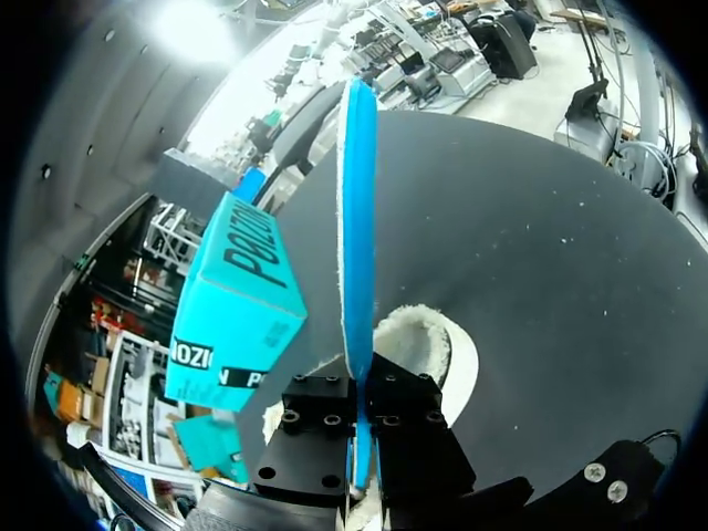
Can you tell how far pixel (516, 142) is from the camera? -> 18.7 cm
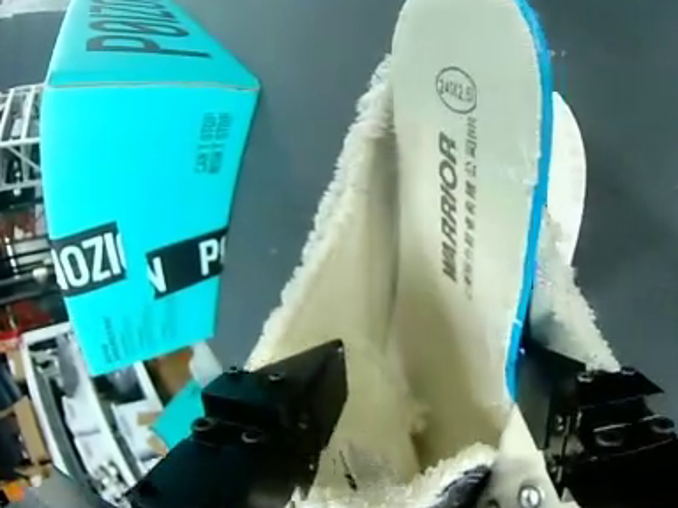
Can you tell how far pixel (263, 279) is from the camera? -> 28.8 cm
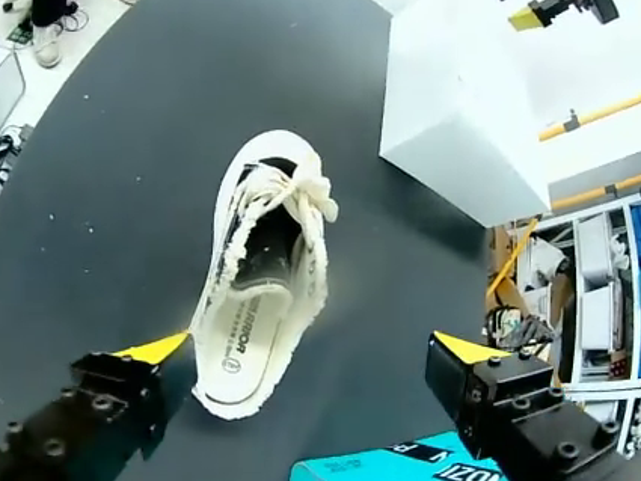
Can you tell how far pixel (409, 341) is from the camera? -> 39.3 cm
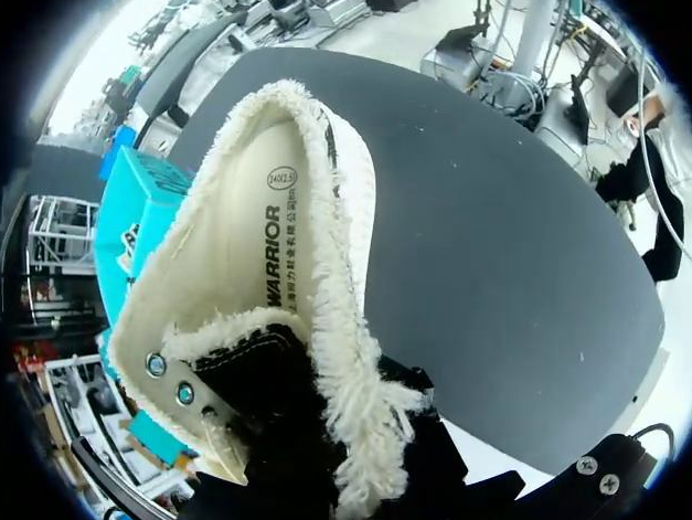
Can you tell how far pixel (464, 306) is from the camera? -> 23.4 cm
